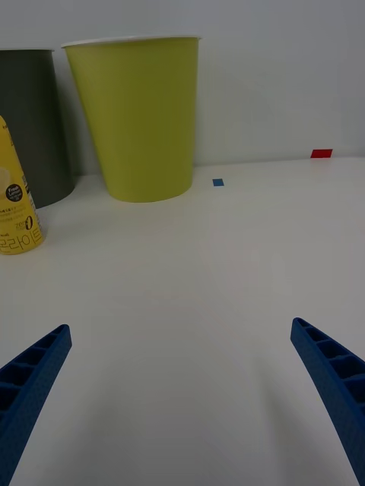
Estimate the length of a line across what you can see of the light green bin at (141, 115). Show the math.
Actual size ~ 22.8 cm
Edges: (130, 37), (138, 202)
Size in the image = sqrt((138 - 130)**2 + (202 - 37)**2) = 165 px
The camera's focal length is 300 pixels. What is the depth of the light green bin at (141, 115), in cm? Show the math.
Depth = focal length * actual size / size in the image = 300 * 22.8 / 165 = 41.5 cm
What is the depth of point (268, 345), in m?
0.242
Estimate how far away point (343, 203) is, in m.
0.451
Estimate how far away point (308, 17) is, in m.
0.508
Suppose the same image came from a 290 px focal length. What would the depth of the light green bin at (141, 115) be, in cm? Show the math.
Depth = focal length * actual size / size in the image = 290 * 22.8 / 165 = 40.1 cm
